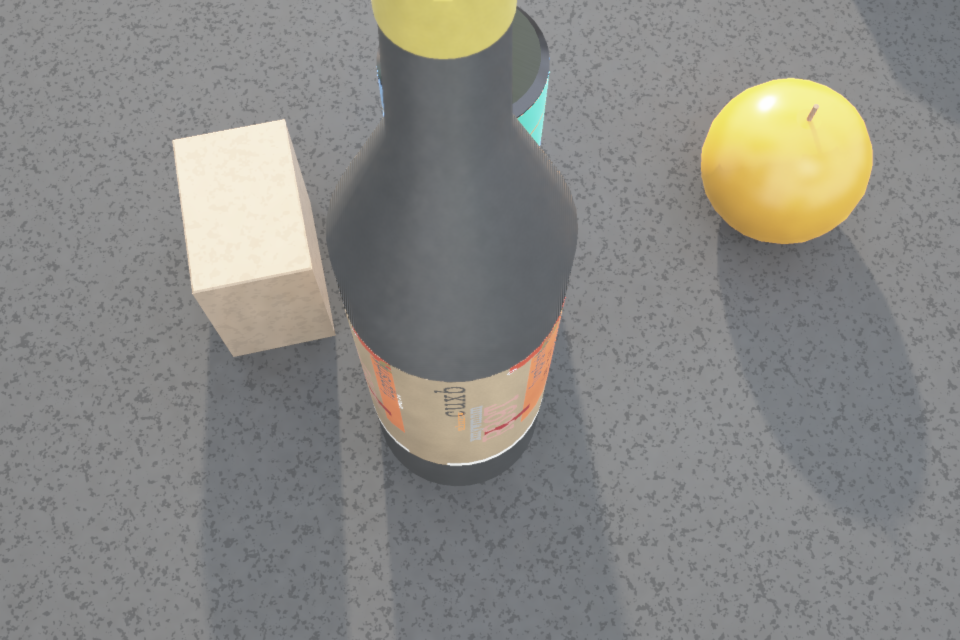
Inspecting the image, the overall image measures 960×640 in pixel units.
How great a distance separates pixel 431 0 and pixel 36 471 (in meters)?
0.359

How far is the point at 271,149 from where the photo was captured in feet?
1.396

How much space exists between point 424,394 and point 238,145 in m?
0.169

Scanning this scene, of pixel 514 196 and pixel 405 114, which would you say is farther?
pixel 514 196

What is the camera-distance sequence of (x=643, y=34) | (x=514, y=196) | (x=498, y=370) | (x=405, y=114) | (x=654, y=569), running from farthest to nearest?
1. (x=643, y=34)
2. (x=654, y=569)
3. (x=498, y=370)
4. (x=514, y=196)
5. (x=405, y=114)

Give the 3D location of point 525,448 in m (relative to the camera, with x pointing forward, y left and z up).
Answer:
(0.450, -0.021, -0.060)

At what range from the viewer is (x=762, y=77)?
1.761ft

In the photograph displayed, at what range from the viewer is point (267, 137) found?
42.8cm

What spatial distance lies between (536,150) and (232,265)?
186 mm

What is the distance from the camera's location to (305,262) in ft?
1.328

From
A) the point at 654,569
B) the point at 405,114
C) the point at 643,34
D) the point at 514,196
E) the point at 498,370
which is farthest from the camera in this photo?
the point at 643,34

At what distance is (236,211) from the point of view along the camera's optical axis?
1.357 feet

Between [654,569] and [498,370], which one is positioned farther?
[654,569]

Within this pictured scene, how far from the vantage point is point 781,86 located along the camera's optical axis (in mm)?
453

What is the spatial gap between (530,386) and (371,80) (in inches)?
10.01

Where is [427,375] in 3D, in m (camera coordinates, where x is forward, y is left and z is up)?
(0.305, 0.017, -0.018)

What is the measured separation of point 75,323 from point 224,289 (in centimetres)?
12.0

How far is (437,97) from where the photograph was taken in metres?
0.206

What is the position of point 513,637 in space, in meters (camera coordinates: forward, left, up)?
(0.422, -0.015, -0.139)

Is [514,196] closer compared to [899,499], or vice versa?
[514,196]

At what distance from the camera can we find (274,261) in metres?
0.405

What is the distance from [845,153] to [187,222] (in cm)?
29.5

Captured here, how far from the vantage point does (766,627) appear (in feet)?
1.393
